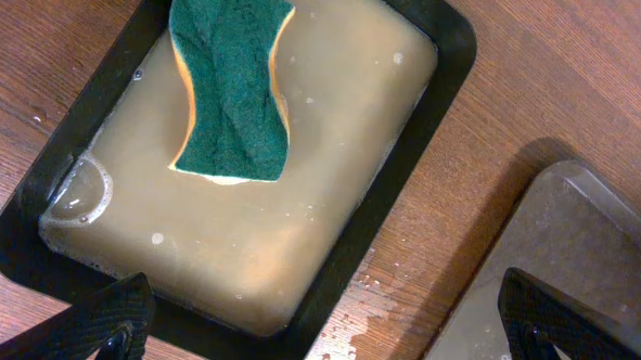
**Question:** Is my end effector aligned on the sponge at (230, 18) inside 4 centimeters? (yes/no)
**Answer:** No

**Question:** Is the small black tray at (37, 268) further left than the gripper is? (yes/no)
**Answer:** Yes

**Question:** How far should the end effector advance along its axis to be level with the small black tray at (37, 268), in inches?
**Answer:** Approx. 3.0 inches

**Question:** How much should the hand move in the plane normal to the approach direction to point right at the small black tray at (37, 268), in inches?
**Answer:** Left by 6.3 inches, then down by 2.5 inches

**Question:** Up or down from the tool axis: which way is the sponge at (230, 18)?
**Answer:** Up

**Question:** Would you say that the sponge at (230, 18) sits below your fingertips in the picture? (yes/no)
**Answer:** No

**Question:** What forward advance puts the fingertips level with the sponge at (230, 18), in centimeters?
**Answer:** Approx. 14.4 centimeters

